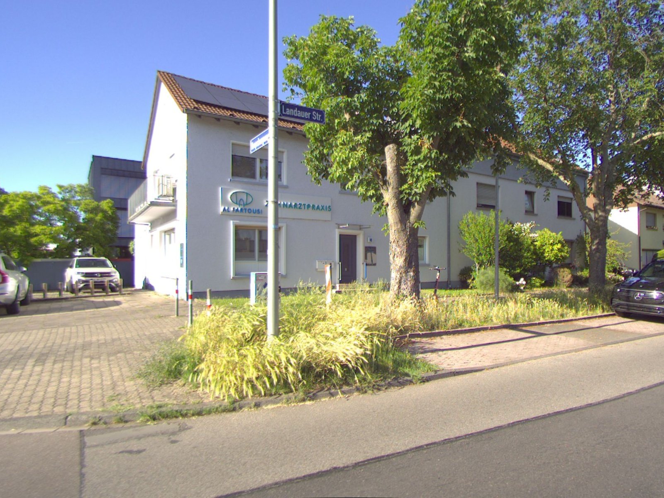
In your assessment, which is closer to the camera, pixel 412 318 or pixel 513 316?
pixel 412 318

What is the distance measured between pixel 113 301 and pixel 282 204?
21.0 feet

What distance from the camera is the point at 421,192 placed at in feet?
28.7

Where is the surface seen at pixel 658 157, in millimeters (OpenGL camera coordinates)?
(12644, 3393, -15127)

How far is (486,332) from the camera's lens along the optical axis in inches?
330

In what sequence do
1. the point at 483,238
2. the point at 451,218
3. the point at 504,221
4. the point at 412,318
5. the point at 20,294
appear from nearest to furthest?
the point at 412,318
the point at 20,294
the point at 483,238
the point at 451,218
the point at 504,221

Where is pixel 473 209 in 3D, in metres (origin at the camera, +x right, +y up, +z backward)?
(7.64, 2.03, -21.64)

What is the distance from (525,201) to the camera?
24683 millimetres

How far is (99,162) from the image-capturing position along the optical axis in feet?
108

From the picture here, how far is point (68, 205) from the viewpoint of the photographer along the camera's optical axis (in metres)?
27.5

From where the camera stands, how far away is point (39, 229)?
23691 millimetres

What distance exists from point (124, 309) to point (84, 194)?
19.8 metres

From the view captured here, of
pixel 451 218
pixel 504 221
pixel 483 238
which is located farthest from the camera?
pixel 504 221

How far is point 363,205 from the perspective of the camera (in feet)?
58.3

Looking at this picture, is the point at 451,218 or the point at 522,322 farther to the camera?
the point at 451,218

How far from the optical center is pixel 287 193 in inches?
624

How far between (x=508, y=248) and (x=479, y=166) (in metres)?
4.83

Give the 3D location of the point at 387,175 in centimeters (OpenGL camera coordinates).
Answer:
(120, 151, -869)

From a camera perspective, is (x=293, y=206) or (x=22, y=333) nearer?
(x=22, y=333)

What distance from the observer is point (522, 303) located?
415 inches

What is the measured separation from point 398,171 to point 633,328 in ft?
20.8

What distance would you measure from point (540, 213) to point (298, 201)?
17065 millimetres

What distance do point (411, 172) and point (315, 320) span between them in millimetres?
3822
